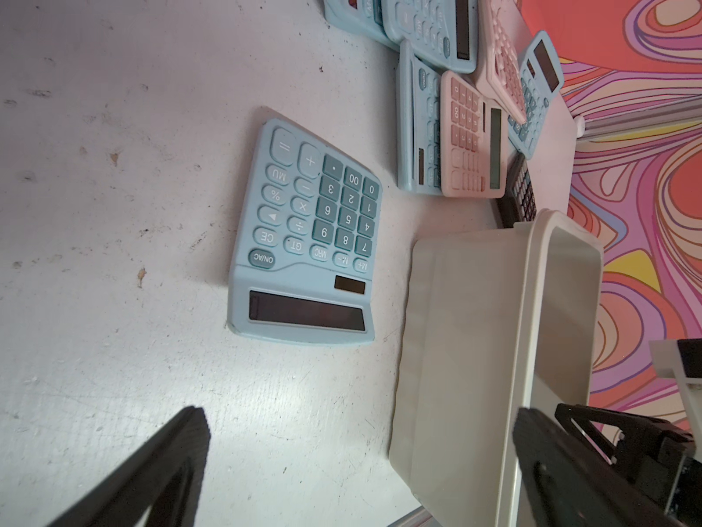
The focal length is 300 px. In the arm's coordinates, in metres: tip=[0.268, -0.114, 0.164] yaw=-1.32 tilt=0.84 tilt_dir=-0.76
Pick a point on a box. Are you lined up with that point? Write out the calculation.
Box: pixel (455, 341)
Where the gripper would land if lowered vertically: (249, 340)
Offset right in the picture ~ 0.169 m
Offset up in the picture ~ -0.031 m
Picture right, in the arm's axes = (cos(yaw), sin(yaw)) = (cos(-1.32), sin(-1.32)) = (0.248, -0.969)
Picture up, in the arm's axes = (-sin(yaw), cos(yaw)) = (0.969, 0.248)
Move = offset right * picture right + offset up * picture up = 0.169 * (0.248, -0.969) + (-0.031) * (0.969, 0.248) = (0.012, -0.171) m
Target = tip + move = (0.268, -0.114) + (0.012, -0.171) = (0.280, -0.285) m
Length of the move = sqrt(0.012**2 + (-0.171)**2) = 0.171 m
Lined up (within 0.02 m)? 0.171 >= 0.02, so no
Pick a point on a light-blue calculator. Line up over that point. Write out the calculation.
Light-blue calculator: pixel (306, 229)
Where the gripper would land if lowered vertically: (249, 340)
Offset right in the picture ~ 0.049 m
Offset up in the picture ~ 0.063 m
Picture right, in the arm's axes = (cos(yaw), sin(yaw)) = (cos(-1.32), sin(-1.32)) = (0.248, -0.969)
Picture up, in the arm's axes = (-sin(yaw), cos(yaw)) = (0.969, 0.248)
Move = offset right * picture right + offset up * picture up = 0.049 * (0.248, -0.969) + 0.063 * (0.969, 0.248) = (0.073, -0.032) m
Target = tip + move = (0.268, -0.114) + (0.073, -0.032) = (0.341, -0.146) m
Length of the move = sqrt(0.073**2 + (-0.032)**2) = 0.080 m
Lined up before the move (within 0.02 m)? 0.080 >= 0.02, so no
